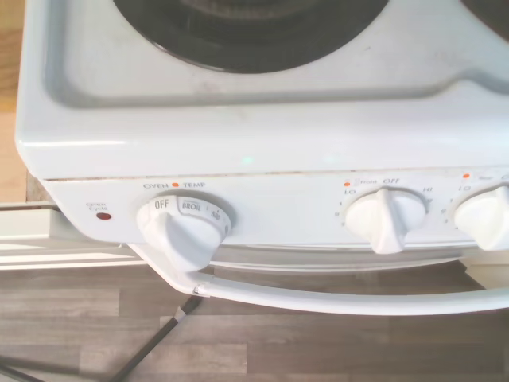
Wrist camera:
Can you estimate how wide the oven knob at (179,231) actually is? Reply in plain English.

Close to 5.3 cm.

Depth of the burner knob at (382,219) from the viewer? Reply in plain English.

It's roughly 28.8 cm from the lens.

